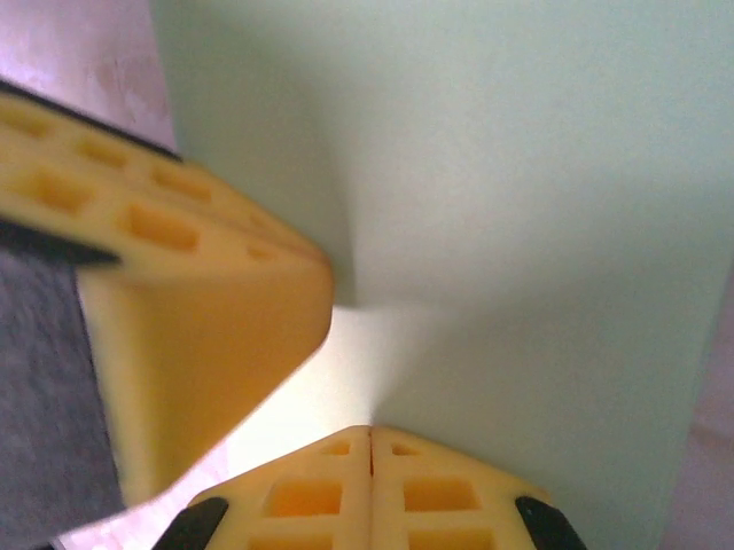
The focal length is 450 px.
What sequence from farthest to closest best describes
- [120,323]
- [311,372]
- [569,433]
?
[311,372] → [569,433] → [120,323]

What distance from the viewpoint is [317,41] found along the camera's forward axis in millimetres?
79

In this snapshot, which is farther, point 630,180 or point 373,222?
point 373,222

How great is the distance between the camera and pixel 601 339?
6.2 centimetres

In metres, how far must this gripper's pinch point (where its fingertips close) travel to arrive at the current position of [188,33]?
0.099

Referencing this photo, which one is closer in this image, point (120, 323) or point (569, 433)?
point (120, 323)

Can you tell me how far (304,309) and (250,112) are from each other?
0.048 metres

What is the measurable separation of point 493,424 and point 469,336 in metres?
0.016

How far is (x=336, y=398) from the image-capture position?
97mm

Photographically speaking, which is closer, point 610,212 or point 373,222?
point 610,212

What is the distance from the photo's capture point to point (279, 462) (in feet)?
0.244

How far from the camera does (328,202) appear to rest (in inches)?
3.39

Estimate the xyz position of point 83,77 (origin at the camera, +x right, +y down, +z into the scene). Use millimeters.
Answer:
(-85, -60, 133)

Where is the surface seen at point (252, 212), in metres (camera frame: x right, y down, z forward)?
(-0.020, -0.012, 0.078)

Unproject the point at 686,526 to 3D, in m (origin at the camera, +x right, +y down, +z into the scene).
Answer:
(0.043, 0.033, 0.061)

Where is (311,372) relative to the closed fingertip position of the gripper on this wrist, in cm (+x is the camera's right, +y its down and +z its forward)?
(-1.3, -1.5, 0.7)

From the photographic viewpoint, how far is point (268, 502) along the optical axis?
6.5cm

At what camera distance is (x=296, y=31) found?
0.081 meters

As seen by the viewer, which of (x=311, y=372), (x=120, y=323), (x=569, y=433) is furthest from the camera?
(x=311, y=372)

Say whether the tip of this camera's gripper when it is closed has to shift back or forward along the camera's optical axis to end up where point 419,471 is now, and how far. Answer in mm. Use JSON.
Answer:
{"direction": "back", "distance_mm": 22}

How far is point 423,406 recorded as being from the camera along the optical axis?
0.273ft

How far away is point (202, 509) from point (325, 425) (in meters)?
0.042

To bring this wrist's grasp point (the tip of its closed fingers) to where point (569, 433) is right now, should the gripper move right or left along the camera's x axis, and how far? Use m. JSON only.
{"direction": "right", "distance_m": 0.030}

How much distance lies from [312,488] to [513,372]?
3.7cm

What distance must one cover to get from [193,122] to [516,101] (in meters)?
0.077

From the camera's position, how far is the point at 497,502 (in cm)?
6.2

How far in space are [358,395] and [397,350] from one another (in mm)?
16
